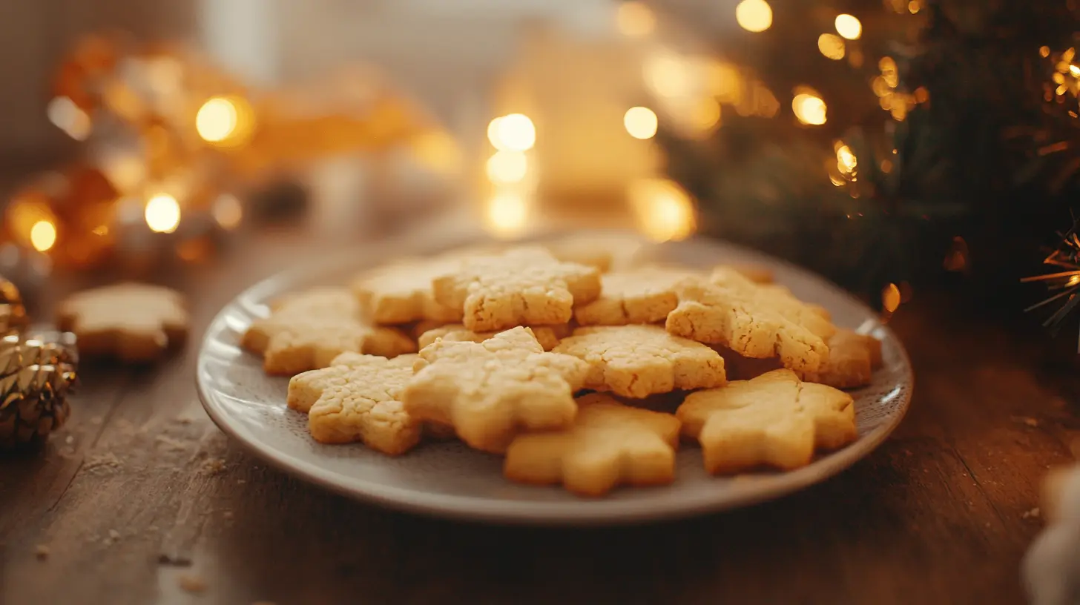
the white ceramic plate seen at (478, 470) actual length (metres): 0.24
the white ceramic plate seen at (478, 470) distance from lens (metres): 0.48
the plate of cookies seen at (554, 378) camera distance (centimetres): 48
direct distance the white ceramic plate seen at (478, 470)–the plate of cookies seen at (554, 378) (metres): 0.04
